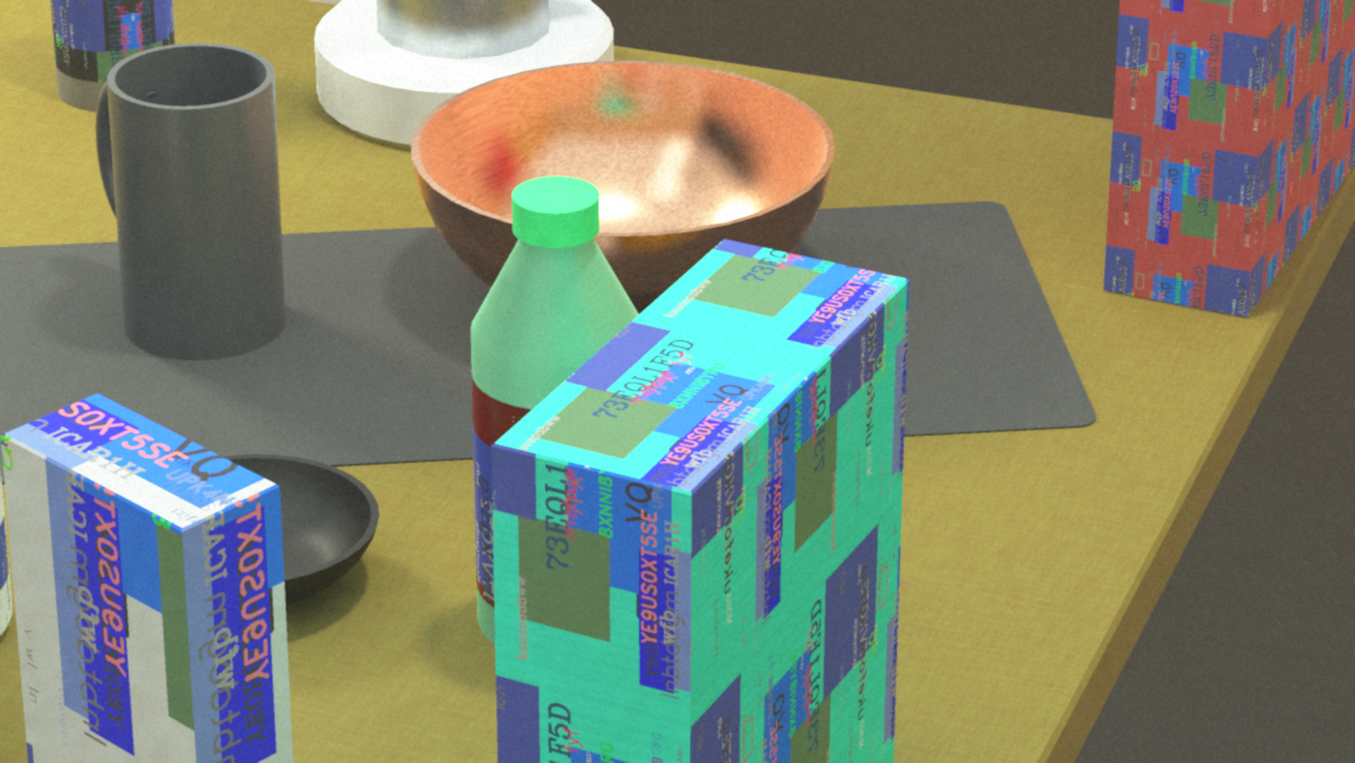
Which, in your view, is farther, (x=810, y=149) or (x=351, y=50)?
(x=351, y=50)

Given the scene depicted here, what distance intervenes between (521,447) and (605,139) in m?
0.582

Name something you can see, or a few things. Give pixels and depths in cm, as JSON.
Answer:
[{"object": "bowl", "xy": [636, 159], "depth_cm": 176.5}]

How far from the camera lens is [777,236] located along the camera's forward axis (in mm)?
1642

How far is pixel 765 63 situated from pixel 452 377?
7.141ft

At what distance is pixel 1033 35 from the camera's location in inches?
151.91

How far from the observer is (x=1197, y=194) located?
168.2 centimetres

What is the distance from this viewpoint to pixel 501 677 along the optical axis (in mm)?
1234

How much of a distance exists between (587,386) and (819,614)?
0.116 metres

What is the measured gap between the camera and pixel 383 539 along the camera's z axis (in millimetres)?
1534

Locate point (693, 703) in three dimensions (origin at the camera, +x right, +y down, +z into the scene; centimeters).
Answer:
(0.5, 9.5, 120.7)

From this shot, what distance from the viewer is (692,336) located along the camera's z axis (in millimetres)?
1259

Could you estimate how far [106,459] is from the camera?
1.216 m

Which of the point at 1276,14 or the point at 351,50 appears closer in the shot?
the point at 1276,14

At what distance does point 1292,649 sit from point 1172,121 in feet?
4.153

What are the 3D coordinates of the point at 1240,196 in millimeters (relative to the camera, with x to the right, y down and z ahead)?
(230, -76, 1674)

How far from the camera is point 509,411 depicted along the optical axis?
1.417 meters
